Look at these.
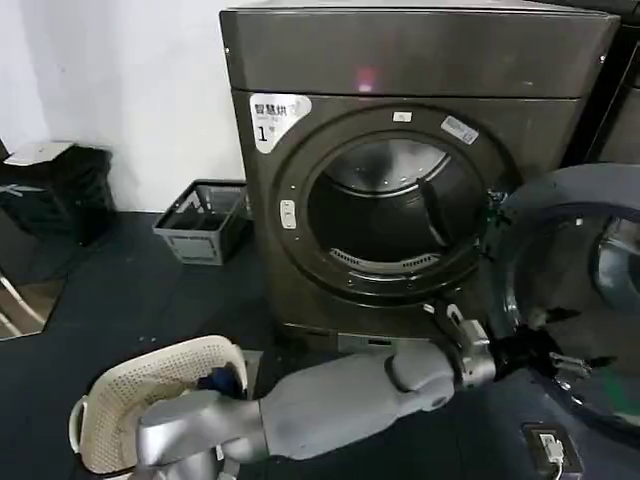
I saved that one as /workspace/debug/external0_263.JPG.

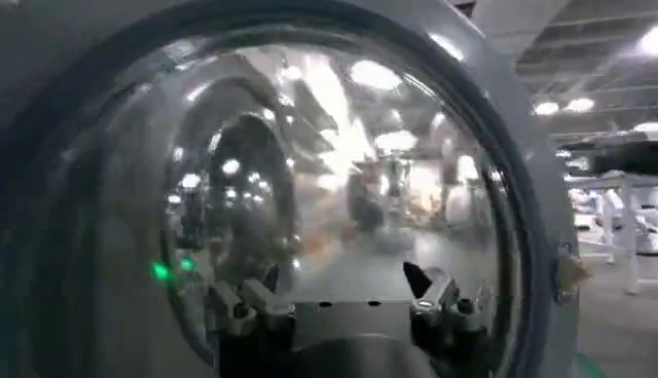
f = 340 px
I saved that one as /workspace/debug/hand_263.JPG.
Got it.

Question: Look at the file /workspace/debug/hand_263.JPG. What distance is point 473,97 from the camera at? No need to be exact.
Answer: 25 centimetres

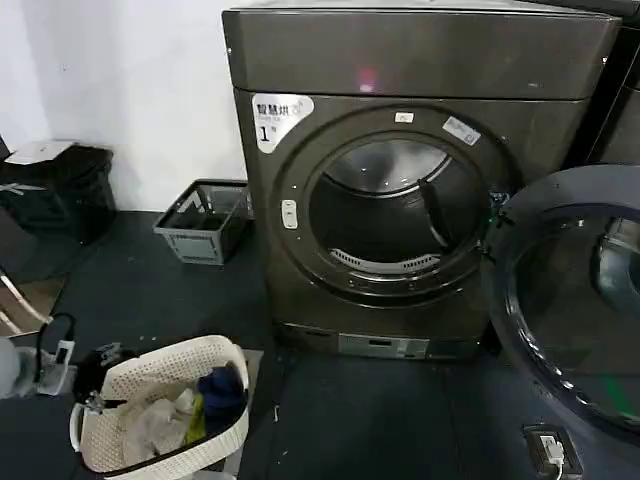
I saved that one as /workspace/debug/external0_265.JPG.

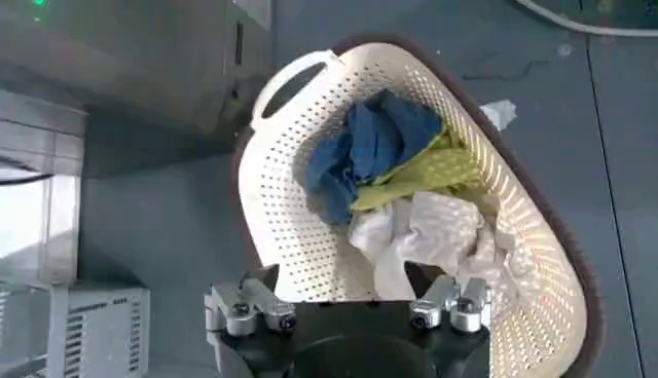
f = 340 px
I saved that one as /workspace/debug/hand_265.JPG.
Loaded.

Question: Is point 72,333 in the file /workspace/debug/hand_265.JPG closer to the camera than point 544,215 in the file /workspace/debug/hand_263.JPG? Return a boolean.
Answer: false

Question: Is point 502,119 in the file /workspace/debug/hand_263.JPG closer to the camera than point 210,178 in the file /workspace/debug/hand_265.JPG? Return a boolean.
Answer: true

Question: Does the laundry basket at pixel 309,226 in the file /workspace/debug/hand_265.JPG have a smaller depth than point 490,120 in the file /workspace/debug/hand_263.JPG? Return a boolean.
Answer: false

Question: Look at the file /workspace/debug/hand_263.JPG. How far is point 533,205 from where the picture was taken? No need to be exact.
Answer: 27 centimetres

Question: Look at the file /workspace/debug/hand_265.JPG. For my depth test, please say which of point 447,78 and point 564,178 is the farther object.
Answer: point 564,178

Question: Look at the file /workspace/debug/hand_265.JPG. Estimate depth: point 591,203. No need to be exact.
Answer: 43 centimetres

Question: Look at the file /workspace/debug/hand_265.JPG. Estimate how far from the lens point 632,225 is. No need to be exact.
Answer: 41 centimetres

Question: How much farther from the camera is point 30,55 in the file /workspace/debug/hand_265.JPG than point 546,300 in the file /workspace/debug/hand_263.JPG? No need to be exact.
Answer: 9 centimetres

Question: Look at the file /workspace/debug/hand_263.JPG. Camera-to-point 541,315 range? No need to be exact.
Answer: 27 centimetres

